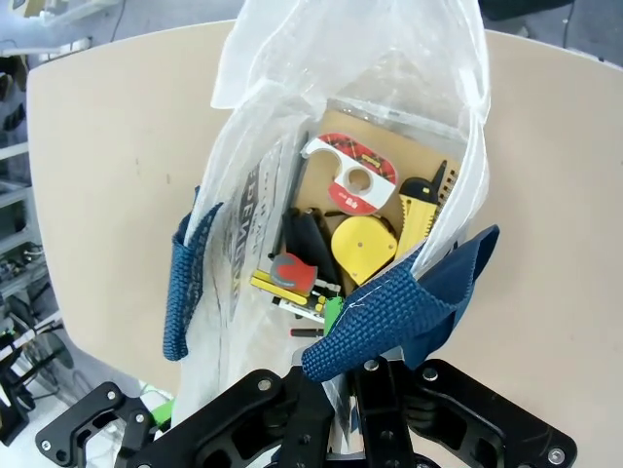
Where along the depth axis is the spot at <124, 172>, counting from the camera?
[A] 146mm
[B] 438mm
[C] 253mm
B

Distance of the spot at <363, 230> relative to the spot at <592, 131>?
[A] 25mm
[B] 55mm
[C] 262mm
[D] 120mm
C

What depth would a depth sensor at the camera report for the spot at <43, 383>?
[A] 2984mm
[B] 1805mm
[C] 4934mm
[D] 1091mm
A

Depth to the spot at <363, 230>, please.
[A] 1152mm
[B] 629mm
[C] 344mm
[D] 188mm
C

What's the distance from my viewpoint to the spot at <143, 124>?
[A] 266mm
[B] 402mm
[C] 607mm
B

